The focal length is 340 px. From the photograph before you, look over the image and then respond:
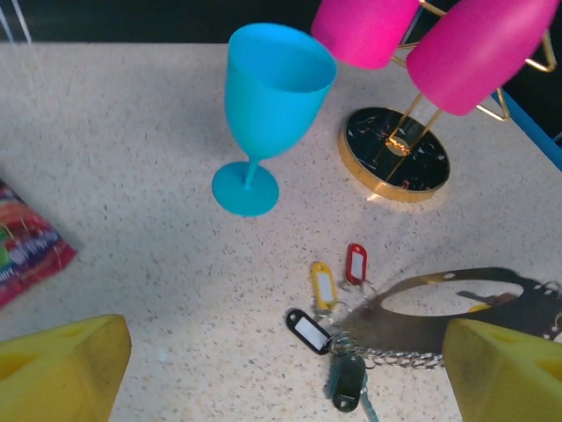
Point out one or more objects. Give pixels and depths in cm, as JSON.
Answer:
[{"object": "turquoise goblet", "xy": [263, 97], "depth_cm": 23.3}]

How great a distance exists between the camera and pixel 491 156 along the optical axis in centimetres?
52.8

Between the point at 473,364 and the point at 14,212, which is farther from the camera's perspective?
the point at 14,212

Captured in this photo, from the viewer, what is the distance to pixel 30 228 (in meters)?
0.279

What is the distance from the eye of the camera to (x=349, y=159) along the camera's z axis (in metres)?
0.430

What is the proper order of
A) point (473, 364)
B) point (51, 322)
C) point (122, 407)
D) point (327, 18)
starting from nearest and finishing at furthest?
point (473, 364) < point (122, 407) < point (51, 322) < point (327, 18)

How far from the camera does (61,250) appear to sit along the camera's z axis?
285mm

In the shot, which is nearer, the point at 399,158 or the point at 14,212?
the point at 14,212

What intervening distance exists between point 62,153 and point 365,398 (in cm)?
37.8

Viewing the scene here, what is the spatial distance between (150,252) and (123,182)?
86 mm

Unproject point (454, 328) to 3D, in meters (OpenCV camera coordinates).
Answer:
(0.046, 0.031, 0.090)

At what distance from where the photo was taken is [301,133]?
0.278 meters

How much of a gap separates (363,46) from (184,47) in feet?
1.001

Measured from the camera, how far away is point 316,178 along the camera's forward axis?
417 millimetres

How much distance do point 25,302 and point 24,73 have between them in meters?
0.286

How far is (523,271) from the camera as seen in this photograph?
41.4 centimetres

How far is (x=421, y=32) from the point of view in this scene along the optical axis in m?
0.657

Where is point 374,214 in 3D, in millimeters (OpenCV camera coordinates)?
(112, 4, 408)
